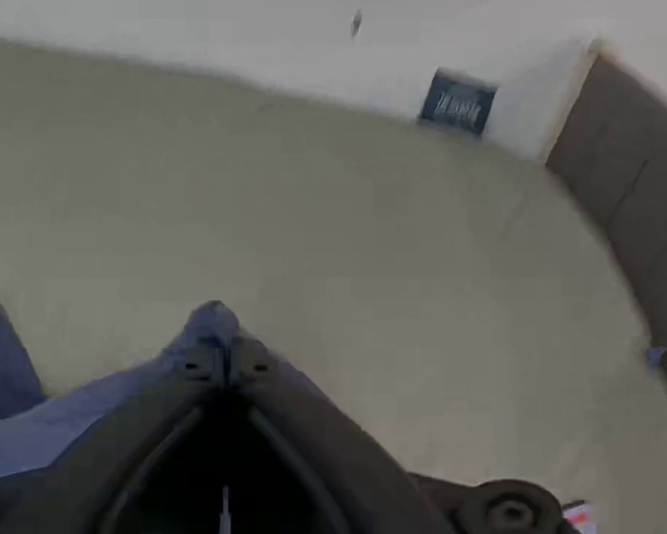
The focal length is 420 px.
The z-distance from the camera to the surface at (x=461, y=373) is 549 millimeters.
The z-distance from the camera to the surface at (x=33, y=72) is 820 millimeters.
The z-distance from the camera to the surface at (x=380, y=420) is 475 millimeters.
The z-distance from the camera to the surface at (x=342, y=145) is 925 millimeters.
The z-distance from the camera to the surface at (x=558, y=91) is 964 millimeters.
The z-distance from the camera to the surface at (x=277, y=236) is 655 millimeters.
